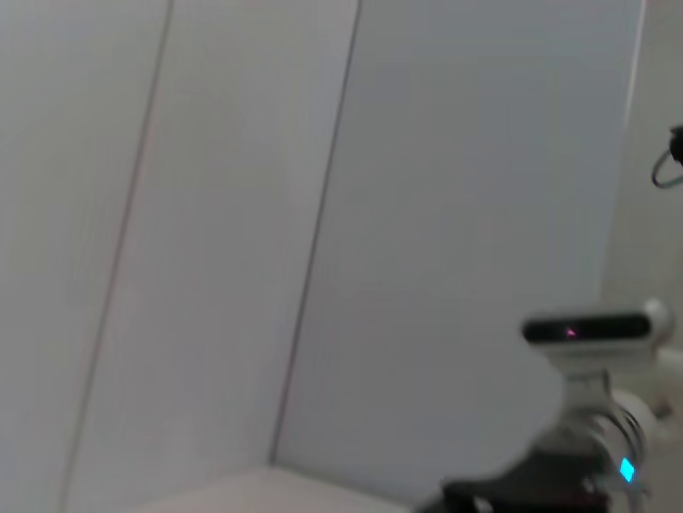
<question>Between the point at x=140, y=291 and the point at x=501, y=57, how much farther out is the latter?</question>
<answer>Roughly 29 cm.</answer>
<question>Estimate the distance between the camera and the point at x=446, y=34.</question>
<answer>That's 92 cm.</answer>
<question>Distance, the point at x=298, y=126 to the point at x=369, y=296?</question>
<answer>It's about 25 cm.</answer>
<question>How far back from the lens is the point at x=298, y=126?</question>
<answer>84 cm, roughly.</answer>
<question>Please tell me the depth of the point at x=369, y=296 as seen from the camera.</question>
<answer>About 90 cm.</answer>
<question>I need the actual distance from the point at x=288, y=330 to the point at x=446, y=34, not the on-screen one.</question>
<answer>Estimated: 47 cm.</answer>
